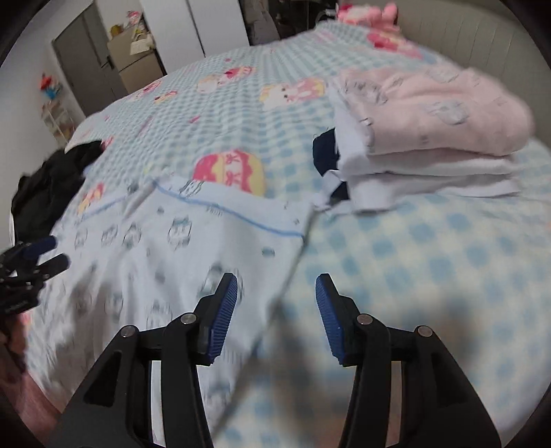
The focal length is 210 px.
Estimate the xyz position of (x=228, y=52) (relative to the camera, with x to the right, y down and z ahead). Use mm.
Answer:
(-233, -876, 795)

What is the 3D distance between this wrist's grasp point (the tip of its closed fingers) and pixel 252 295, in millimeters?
44

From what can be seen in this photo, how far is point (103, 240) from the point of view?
24.8 cm

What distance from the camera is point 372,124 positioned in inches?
4.86

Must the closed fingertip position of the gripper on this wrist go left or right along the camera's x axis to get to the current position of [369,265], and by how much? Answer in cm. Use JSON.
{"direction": "right", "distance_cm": 7.0}

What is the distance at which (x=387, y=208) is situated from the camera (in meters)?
0.150

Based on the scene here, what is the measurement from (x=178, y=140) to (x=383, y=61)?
0.454m

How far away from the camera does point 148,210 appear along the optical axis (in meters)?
0.260

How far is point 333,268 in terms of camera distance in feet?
0.540

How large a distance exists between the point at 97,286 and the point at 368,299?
0.315 meters

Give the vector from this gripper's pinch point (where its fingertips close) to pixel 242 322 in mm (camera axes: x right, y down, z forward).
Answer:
(-26, 39, 20)

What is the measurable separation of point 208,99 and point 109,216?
389mm

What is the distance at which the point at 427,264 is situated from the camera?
0.368 ft

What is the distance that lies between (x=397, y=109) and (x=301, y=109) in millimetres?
239

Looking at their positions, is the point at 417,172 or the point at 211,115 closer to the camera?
the point at 417,172

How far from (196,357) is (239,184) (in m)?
0.208

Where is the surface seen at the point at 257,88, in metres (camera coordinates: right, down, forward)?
(-0.040, -0.331, 0.435)

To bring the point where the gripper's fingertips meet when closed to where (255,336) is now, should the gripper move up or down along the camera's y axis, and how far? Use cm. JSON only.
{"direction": "down", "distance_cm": 4.7}

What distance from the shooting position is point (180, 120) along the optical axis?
0.431m

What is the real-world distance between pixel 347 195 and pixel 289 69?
472 mm

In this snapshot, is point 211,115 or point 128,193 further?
point 211,115

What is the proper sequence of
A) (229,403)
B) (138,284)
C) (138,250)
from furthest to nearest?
(138,250), (138,284), (229,403)

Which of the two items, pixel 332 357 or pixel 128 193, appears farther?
pixel 128 193

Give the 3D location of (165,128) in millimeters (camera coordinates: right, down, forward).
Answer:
(-267, -235, 429)

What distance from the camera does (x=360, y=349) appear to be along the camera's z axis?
0.209 ft

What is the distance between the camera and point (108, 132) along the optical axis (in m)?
0.597

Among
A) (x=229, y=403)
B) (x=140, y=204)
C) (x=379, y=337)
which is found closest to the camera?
(x=379, y=337)
